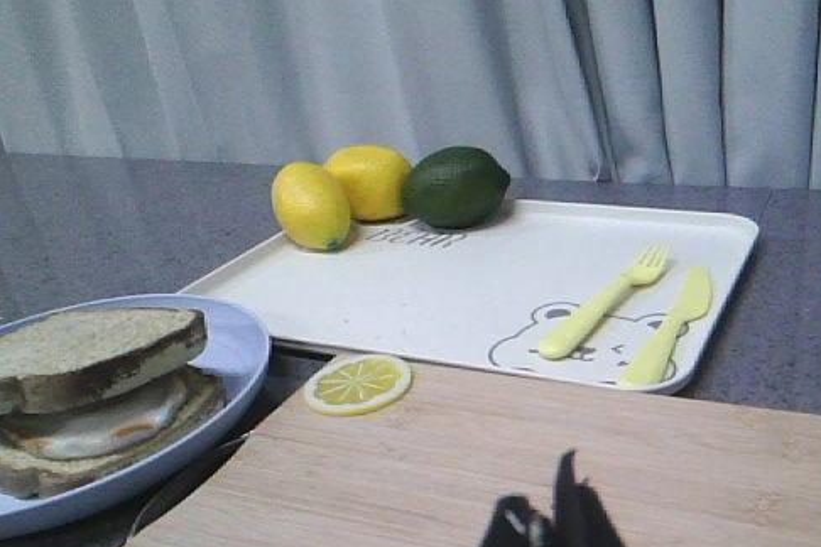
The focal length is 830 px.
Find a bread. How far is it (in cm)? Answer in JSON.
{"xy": [78, 357], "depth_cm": 41.1}
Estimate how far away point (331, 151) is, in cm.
89.5
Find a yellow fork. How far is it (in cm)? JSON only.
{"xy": [560, 343], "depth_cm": 49.8}
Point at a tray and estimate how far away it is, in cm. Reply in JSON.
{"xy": [468, 297], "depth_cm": 57.7}
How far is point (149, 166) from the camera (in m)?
0.936
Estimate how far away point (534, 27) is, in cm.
73.2
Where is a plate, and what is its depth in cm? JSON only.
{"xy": [240, 343], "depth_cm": 51.4}
